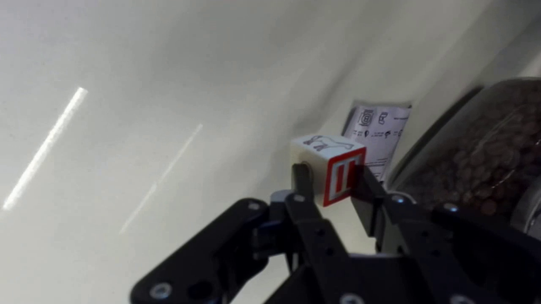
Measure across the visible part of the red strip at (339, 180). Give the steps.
Actual size: about 1.6 cm
Edges: (338, 192), (341, 164)
Size in the image = sqrt((341 - 338)^2 + (192 - 164)^2) = 28 px
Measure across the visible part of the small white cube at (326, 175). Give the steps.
Actual size: about 4.1 cm
Edges: (325, 206), (329, 136)
Size in the image = sqrt((329 - 325)^2 + (206 - 136)^2) = 70 px
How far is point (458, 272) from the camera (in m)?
0.08
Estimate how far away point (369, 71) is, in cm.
20.6
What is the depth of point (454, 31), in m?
0.22
